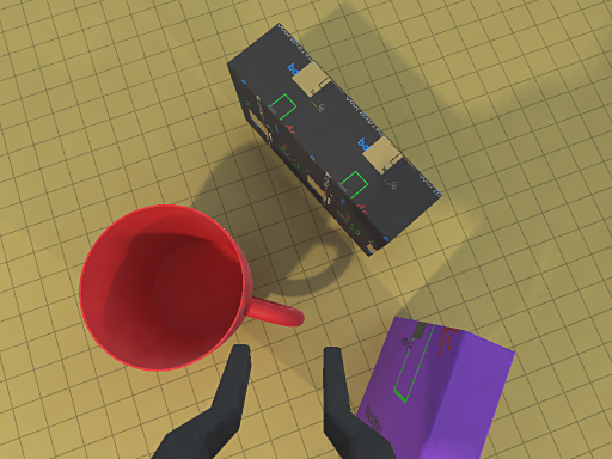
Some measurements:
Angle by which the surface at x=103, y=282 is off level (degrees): 88 deg
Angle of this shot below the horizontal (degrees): 81 deg
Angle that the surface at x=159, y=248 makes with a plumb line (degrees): 9 deg
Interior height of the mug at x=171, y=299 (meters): 0.08 m
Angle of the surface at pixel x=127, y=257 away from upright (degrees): 5 deg
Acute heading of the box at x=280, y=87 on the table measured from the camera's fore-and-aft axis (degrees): 40 deg
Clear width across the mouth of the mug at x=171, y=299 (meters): 0.08 m
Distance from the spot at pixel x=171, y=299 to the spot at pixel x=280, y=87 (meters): 0.16 m
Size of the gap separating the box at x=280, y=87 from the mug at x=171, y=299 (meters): 0.06 m
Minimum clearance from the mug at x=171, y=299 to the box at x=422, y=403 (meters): 0.06 m
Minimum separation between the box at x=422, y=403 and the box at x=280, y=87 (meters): 0.05 m
